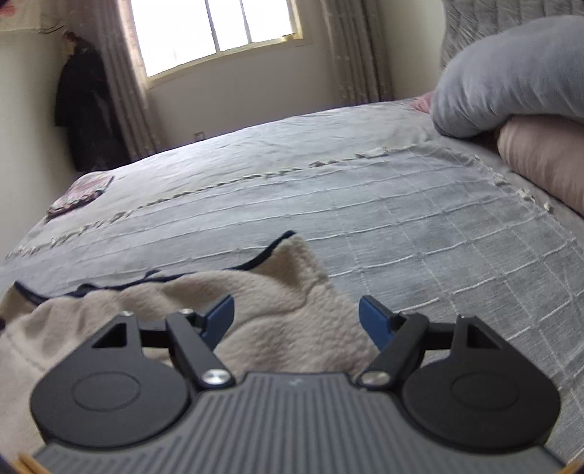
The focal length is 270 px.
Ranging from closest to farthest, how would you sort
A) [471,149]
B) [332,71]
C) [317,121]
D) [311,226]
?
[311,226] → [471,149] → [317,121] → [332,71]

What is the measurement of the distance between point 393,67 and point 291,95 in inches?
34.39

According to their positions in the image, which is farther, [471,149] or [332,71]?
[332,71]

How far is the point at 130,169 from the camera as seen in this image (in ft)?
3.310

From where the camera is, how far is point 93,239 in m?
0.484

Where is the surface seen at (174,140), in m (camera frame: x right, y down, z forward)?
(-1.003, -0.779, 1.999)

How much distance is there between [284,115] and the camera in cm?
201.6

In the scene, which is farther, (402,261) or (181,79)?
(181,79)

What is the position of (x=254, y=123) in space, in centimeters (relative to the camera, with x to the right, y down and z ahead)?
(-32.5, -88.8, 202.9)

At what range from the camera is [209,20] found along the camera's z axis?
161.4 centimetres

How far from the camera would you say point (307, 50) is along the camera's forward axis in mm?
1763

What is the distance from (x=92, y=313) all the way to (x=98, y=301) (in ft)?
0.050

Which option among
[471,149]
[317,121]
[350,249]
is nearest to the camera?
[350,249]

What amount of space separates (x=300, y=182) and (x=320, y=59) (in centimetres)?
183.4

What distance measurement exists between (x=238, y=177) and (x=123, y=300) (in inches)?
16.06

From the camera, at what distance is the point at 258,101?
1941 millimetres

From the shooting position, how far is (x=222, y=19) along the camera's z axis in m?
1.643

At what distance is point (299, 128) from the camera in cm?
90.3

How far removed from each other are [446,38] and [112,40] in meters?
2.256

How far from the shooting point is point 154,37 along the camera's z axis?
1.593 meters

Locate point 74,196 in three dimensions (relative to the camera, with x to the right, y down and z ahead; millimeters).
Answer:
(-891, -154, 815)

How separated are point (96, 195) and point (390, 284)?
100.5 cm
